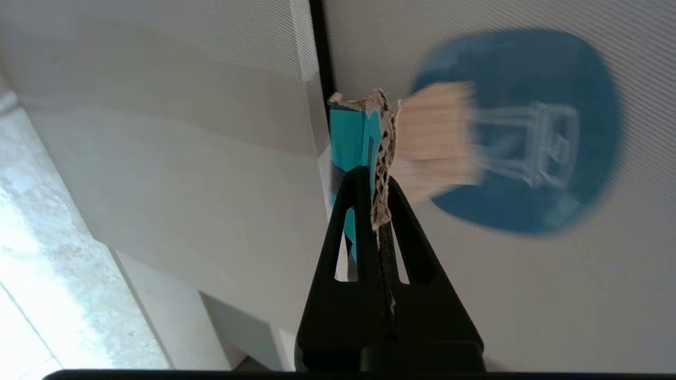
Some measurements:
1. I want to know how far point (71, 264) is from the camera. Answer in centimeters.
~55.0 cm
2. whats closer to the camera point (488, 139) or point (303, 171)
point (488, 139)
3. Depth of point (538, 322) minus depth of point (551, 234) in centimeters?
~2.6 cm
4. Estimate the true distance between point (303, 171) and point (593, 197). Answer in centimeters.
~14.5 cm
